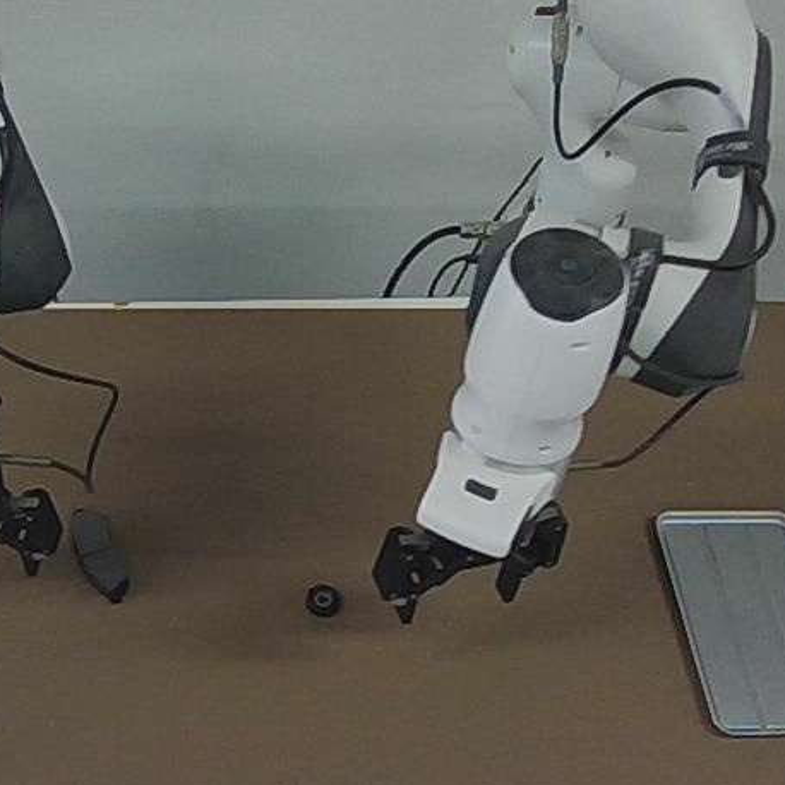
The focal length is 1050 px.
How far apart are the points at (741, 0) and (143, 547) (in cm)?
67.3
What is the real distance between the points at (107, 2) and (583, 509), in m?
1.07
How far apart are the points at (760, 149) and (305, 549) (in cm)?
53.2
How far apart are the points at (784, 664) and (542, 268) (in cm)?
55.6
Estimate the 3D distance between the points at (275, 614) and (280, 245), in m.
1.13
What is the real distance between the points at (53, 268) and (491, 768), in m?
0.56
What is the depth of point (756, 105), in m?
0.70
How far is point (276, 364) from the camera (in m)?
1.20
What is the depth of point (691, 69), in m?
0.71
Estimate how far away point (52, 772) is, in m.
0.91
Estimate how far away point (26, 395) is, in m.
1.16
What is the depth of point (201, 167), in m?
1.83
